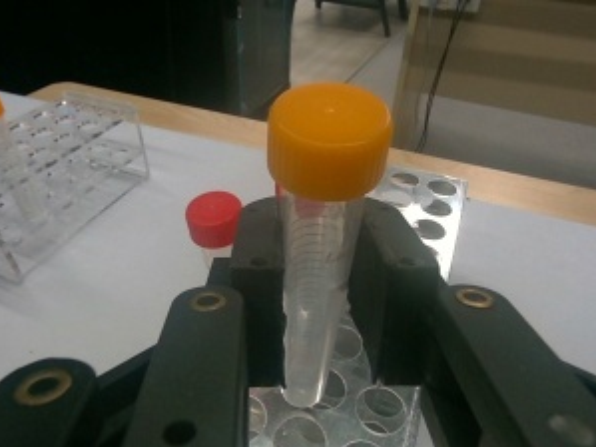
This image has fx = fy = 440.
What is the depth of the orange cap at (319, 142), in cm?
6.5
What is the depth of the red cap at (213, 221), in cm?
17.1
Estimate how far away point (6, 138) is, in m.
0.278
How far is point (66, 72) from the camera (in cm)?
108.0
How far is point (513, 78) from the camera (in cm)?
131.9
